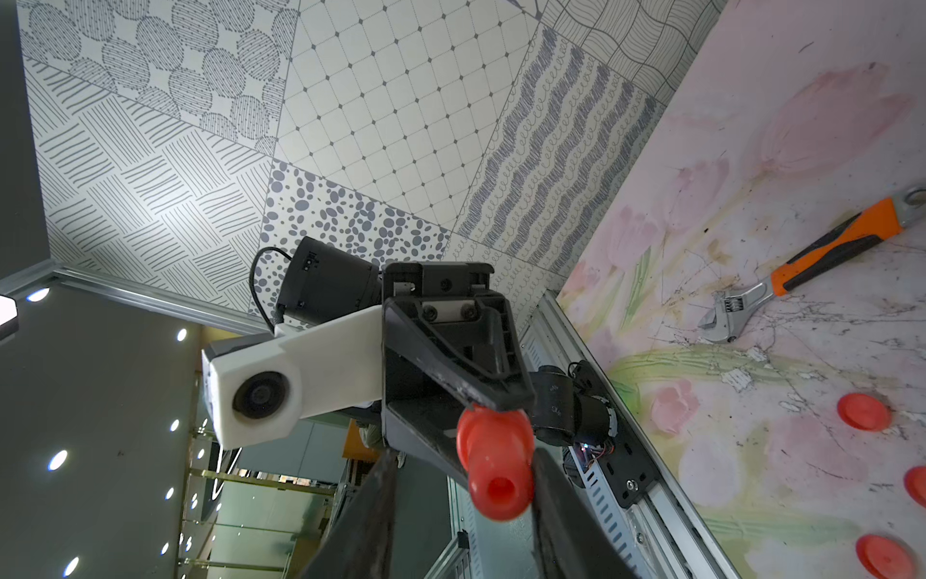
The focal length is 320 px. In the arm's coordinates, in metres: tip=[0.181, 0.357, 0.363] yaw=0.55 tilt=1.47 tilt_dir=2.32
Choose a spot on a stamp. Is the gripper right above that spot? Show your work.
Stamp: at (493, 466)
Going straight down, the gripper lands at: (466, 469)
Error right in the picture ~ 0.010 m
Error up in the picture ~ -0.003 m
Picture right, in the arm's axes = (cos(yaw), sin(yaw)) = (cos(0.55), sin(0.55)) = (0.853, 0.523)
Picture up, in the arm's axes = (-sin(yaw), cos(yaw)) = (-0.523, 0.853)
Move = error right * picture right + error up * picture up = 0.010 * (0.853, 0.523) + (-0.003) * (-0.523, 0.853) = (0.010, 0.003) m
Target = tip + move = (0.181, 0.357) + (0.010, 0.003) = (0.191, 0.360) m
Distance to move = sqrt(0.010**2 + 0.003**2) = 0.010 m
Lined up (within 0.02 m)? 0.010 < 0.02, so yes
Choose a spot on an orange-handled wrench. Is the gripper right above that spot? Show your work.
Orange-handled wrench: at (802, 266)
Going straight down, the gripper lands at: (466, 469)
Error right in the picture ~ 0.071 m
Error up in the picture ~ 0.210 m
Picture right, in the arm's axes = (cos(yaw), sin(yaw)) = (cos(0.55), sin(0.55)) = (0.853, 0.523)
Picture up, in the arm's axes = (-sin(yaw), cos(yaw)) = (-0.523, 0.853)
Move = error right * picture right + error up * picture up = 0.071 * (0.853, 0.523) + 0.210 * (-0.523, 0.853) = (-0.049, 0.216) m
Target = tip + move = (0.181, 0.357) + (-0.049, 0.216) = (0.132, 0.573) m
Distance to move = sqrt((-0.049)**2 + 0.216**2) = 0.221 m
Lined up (within 0.02 m)? 0.221 >= 0.02, so no
